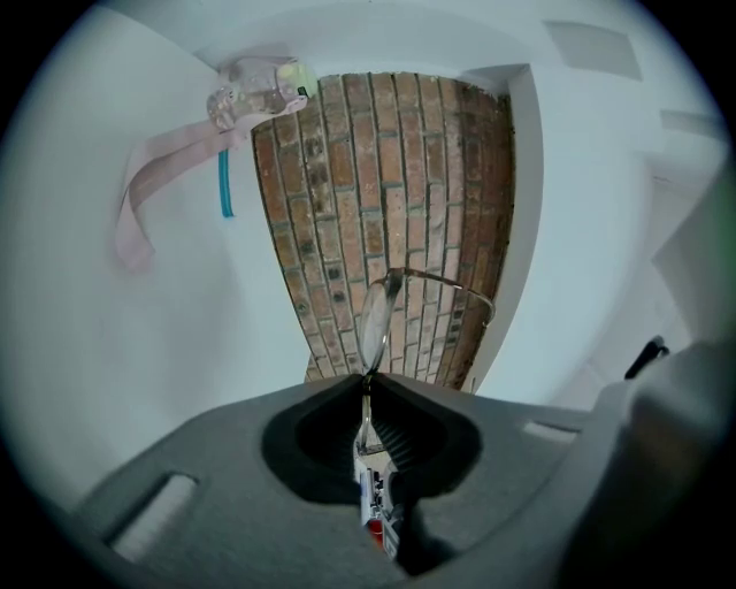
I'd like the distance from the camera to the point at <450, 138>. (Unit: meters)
0.342 m

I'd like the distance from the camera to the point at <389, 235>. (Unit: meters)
0.450 m

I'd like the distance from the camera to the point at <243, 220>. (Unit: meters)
0.293 m

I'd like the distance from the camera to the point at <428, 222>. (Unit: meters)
0.445 m

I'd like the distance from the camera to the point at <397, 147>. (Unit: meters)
0.348 m

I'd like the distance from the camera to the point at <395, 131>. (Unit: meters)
0.329 m

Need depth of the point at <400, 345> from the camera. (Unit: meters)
0.671 m

